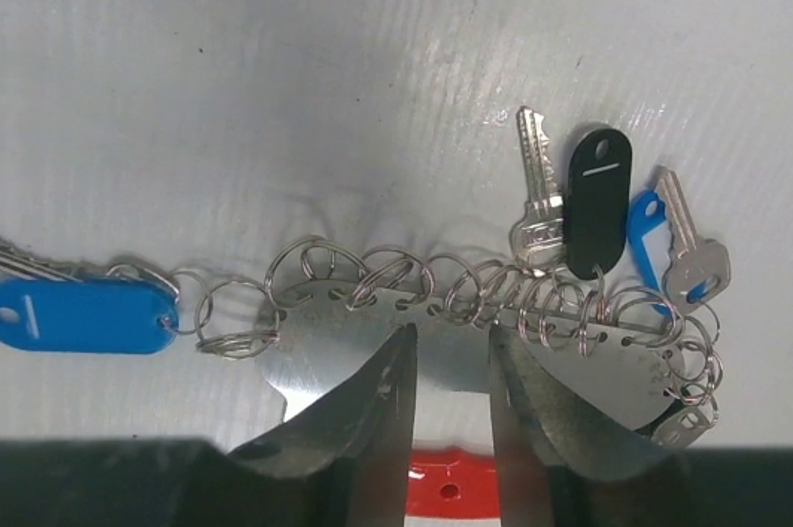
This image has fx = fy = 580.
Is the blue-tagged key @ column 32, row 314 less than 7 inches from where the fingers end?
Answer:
Yes.
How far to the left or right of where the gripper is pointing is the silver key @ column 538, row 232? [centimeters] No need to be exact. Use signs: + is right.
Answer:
3
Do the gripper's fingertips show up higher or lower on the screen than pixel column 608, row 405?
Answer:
Higher.
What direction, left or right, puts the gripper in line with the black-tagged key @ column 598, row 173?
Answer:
right
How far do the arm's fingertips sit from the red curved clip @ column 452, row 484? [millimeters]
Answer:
86
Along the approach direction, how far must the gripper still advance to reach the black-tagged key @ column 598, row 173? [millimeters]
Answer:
50
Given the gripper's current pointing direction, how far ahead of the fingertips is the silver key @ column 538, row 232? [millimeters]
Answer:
41
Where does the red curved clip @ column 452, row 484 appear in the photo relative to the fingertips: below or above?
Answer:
Below.
